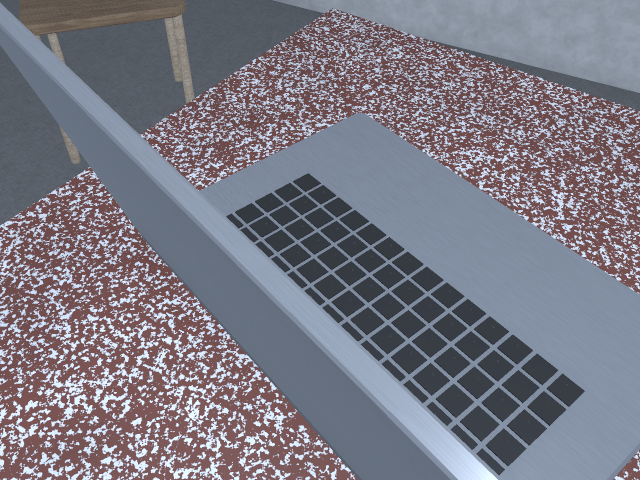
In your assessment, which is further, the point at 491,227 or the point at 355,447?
the point at 491,227

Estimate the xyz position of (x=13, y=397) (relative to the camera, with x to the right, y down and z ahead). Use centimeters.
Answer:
(-18.8, 9.7, 38.8)

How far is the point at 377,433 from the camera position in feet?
0.593

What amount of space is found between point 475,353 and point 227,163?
27.0 centimetres

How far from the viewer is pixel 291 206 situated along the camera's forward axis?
493mm

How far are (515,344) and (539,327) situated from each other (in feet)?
0.078

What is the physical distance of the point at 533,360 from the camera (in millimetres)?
395

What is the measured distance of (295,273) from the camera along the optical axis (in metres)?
0.443

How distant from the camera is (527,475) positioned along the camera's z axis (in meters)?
0.345

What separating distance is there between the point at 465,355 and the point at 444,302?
4.2cm

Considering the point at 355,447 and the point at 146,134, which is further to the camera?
the point at 146,134

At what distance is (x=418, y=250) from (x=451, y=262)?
0.083 feet

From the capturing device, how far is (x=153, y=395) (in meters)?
0.390

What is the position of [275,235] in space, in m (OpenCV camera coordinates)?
(-0.033, -0.003, 0.469)

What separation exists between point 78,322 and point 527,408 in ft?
0.965

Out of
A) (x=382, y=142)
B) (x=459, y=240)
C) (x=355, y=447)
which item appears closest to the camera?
(x=355, y=447)

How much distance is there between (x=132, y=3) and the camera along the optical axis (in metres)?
1.742

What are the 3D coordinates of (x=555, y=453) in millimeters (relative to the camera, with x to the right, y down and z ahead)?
(132, 119, 354)

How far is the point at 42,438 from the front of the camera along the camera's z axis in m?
0.370

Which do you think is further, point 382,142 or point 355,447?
point 382,142

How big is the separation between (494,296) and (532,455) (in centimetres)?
11.4

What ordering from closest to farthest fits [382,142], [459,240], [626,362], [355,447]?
[355,447], [626,362], [459,240], [382,142]

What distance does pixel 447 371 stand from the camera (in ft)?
1.277
